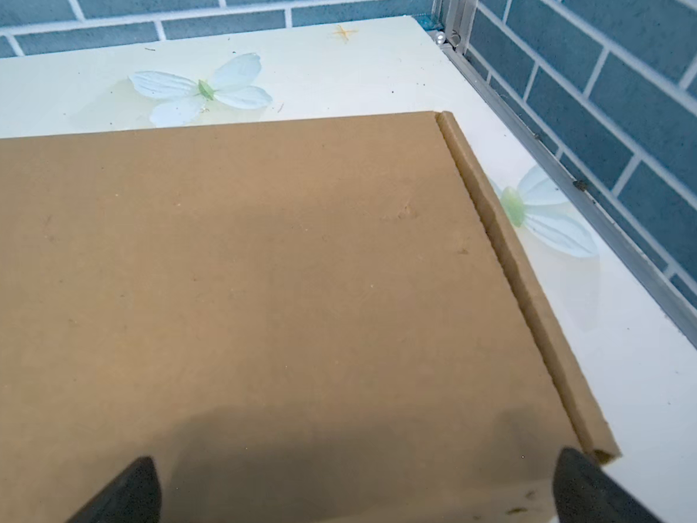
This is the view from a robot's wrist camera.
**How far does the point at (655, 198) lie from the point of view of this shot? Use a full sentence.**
Along the camera's viewing axis, the point at (655, 198) is 27.2cm out.

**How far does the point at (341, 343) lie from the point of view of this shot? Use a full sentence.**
Along the camera's viewing axis, the point at (341, 343) is 13.1cm out.

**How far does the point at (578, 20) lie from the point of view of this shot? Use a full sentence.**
Along the camera's viewing axis, the point at (578, 20) is 29.9cm out.

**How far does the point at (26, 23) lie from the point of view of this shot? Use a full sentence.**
Along the camera's viewing axis, the point at (26, 23) is 34.9cm out.

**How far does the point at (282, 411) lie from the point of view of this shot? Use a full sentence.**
Along the camera's viewing axis, the point at (282, 411) is 11.8cm out.

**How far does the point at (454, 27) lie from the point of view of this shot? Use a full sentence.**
Along the camera's viewing axis, the point at (454, 27) is 43.2cm out.

